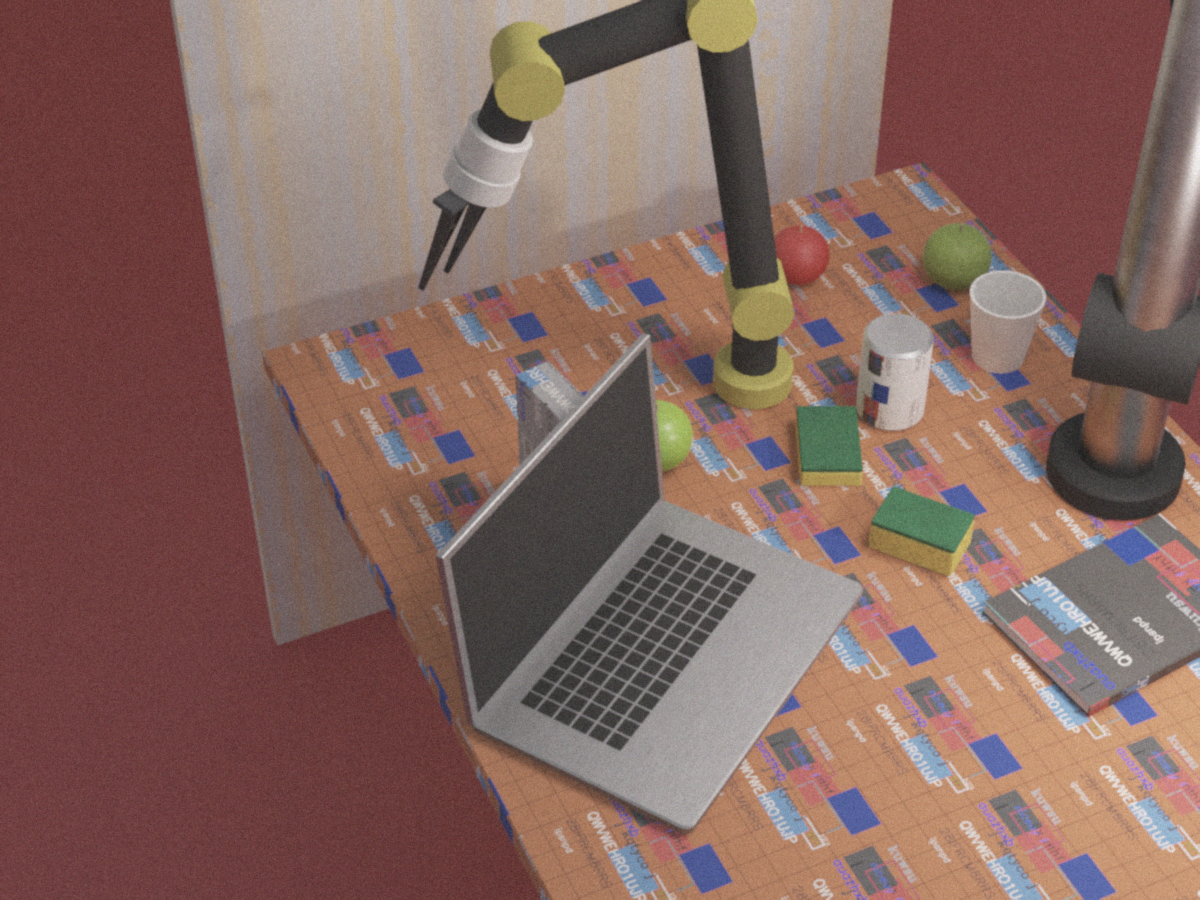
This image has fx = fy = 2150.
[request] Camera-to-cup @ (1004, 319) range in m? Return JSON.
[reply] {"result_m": 2.33}
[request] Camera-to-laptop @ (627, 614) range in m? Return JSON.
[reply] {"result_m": 2.12}
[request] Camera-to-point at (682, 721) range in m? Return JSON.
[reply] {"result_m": 2.02}
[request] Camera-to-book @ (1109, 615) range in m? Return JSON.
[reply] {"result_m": 2.11}
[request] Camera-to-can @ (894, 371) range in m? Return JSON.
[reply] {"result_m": 2.26}
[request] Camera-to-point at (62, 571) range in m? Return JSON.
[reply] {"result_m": 3.04}
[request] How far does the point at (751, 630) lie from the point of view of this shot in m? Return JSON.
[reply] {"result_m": 2.10}
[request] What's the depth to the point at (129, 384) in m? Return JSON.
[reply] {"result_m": 3.33}
